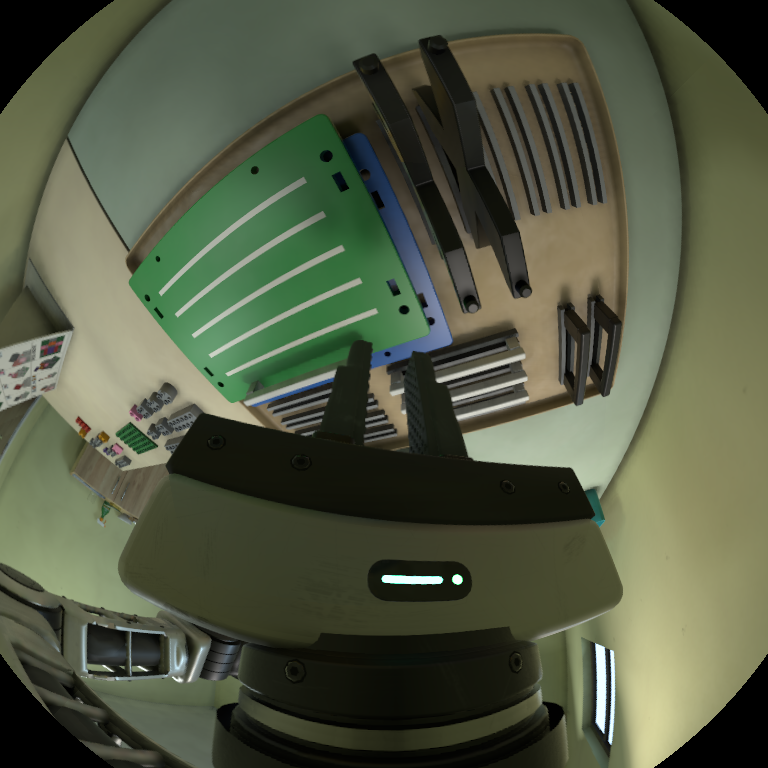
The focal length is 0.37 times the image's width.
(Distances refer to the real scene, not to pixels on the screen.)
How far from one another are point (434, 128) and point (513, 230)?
0.339 ft

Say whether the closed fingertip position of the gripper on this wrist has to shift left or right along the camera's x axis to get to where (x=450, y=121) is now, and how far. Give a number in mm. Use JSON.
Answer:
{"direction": "right", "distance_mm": 31}

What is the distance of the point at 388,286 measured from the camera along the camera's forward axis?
0.701 feet

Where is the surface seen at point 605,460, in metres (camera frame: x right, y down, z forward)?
(0.499, 0.172, 0.484)

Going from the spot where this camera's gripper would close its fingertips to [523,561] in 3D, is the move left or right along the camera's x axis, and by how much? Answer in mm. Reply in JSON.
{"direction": "right", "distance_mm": 26}

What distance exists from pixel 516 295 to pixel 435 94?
4.89 inches

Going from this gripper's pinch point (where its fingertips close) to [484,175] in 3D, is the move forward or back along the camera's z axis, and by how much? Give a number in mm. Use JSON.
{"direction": "back", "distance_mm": 32}

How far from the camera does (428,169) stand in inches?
4.74

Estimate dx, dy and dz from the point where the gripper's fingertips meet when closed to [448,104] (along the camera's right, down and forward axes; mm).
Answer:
(28, -119, -69)

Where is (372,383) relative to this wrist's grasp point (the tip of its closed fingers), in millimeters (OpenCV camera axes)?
(-17, 11, 193)

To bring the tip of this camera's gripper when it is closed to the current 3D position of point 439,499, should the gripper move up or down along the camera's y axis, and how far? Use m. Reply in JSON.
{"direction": "down", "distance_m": 0.037}

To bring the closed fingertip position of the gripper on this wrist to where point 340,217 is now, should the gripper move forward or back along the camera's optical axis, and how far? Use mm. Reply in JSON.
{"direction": "forward", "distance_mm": 24}

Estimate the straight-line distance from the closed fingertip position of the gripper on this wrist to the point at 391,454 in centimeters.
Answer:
9.1

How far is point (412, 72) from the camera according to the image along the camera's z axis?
0.390 ft

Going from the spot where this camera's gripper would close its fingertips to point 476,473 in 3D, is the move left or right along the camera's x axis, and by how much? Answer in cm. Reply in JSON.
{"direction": "right", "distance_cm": 2.1}

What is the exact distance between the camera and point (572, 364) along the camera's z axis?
294 mm

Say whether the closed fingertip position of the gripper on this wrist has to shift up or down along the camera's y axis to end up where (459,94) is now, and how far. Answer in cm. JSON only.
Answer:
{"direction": "up", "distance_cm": 11.7}

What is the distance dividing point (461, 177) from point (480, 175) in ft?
0.09

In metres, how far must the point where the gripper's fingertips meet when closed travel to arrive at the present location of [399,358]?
0.12

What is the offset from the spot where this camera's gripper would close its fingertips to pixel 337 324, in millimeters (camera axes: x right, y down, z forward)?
(-43, -40, 88)
